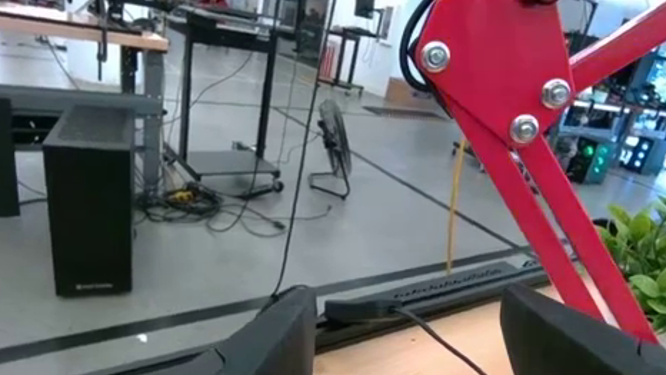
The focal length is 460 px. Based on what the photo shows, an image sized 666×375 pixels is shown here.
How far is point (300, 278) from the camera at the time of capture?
2.016m

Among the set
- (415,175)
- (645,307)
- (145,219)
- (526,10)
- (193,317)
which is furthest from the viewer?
(415,175)

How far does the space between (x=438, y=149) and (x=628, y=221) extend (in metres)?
4.509

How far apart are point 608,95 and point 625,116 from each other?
281mm

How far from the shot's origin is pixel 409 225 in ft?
9.193

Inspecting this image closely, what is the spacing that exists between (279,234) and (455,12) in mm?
2293

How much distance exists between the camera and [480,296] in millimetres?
437

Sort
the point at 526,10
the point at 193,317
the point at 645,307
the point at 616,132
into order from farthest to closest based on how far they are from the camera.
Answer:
the point at 616,132
the point at 193,317
the point at 645,307
the point at 526,10

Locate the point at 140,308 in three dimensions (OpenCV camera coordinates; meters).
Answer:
(-0.677, 0.429, 1.649)

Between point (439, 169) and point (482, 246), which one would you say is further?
point (439, 169)

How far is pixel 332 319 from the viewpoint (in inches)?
13.63

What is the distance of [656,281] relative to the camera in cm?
32.0

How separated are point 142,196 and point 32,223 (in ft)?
1.646

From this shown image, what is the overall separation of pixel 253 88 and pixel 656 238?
149.65 inches

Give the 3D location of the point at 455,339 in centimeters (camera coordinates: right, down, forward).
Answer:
(10.2, 12.7, 37.3)

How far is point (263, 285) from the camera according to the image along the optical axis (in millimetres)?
1920

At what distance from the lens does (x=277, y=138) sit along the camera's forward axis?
3713 millimetres

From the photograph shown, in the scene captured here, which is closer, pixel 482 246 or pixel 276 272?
pixel 276 272

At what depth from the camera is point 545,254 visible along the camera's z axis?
164mm

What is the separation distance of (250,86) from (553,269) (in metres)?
3.931

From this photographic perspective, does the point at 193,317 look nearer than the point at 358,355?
No

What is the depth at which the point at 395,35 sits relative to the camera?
5.325 metres

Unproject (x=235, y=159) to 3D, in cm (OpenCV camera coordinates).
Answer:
(-63.1, -17.6, 308.1)
